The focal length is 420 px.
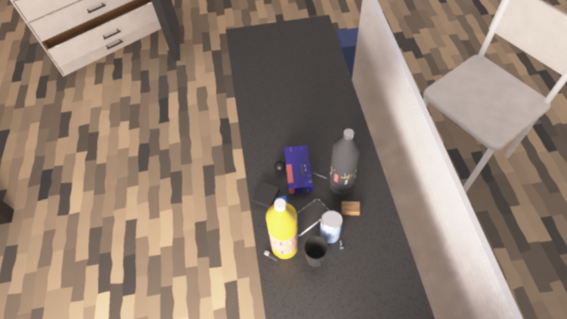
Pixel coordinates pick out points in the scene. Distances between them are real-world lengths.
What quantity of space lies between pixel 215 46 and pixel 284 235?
1.993 metres

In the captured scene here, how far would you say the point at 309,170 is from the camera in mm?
1486

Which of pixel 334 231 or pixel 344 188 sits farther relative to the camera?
pixel 344 188

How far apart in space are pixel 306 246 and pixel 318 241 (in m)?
0.039

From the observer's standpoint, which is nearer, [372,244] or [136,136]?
[372,244]

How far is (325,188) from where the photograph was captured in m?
1.490

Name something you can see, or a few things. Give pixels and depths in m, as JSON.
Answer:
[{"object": "box", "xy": [298, 169], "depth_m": 1.491}, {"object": "can", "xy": [331, 226], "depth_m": 1.278}, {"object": "bottle", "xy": [344, 163], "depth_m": 1.298}, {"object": "phone", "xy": [310, 216], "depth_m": 1.423}]

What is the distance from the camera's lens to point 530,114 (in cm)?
185.9

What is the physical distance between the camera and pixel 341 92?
172.9 centimetres

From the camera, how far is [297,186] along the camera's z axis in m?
1.453

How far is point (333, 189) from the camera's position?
1465 mm

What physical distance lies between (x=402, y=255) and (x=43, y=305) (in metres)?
1.671

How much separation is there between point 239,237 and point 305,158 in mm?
765

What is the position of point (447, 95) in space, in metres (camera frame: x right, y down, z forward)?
(0.773, -0.300, 1.939)

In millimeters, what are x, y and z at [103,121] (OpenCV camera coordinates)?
(-1085, -231, 2546)

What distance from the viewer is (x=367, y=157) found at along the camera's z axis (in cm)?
155.1

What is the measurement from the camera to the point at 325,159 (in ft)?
5.100

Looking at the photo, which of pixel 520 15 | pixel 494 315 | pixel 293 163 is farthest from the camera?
pixel 520 15
